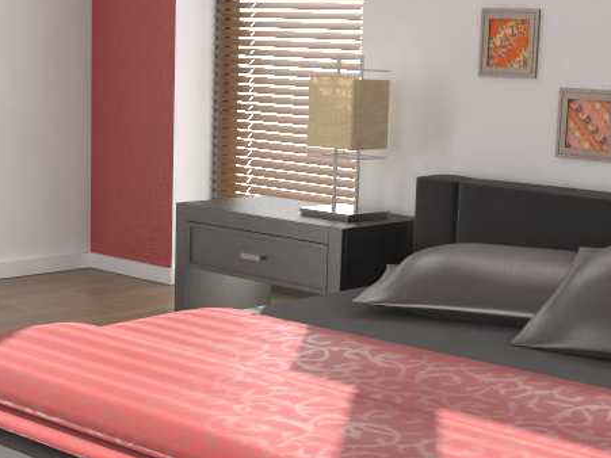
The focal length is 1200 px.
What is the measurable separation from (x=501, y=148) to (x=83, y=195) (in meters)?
2.09

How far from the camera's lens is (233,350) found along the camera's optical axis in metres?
2.33

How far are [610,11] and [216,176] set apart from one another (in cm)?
197

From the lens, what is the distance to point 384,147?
369 cm

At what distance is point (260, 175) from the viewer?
4.63m

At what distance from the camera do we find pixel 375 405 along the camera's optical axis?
1.90 metres

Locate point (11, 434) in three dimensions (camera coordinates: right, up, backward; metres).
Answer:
(-0.45, -0.31, -1.88)

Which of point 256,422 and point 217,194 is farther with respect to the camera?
point 217,194

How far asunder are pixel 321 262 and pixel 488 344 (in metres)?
1.03

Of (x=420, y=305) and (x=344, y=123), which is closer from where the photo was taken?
(x=420, y=305)

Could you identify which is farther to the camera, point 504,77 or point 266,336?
point 504,77

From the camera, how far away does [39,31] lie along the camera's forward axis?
4785 millimetres

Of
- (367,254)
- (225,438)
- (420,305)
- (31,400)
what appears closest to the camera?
(225,438)

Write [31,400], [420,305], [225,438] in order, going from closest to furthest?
[225,438] → [31,400] → [420,305]

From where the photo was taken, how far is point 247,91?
4641mm

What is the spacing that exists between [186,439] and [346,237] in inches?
69.9

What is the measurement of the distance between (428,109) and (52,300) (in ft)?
5.18

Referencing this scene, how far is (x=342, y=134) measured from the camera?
3592 millimetres

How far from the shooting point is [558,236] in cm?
324

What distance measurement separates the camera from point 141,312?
423 centimetres

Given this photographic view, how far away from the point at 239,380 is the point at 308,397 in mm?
152

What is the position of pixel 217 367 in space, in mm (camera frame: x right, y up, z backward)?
(-152, -241, -2102)

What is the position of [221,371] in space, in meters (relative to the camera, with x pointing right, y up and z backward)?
(-0.14, -0.25, -2.07)
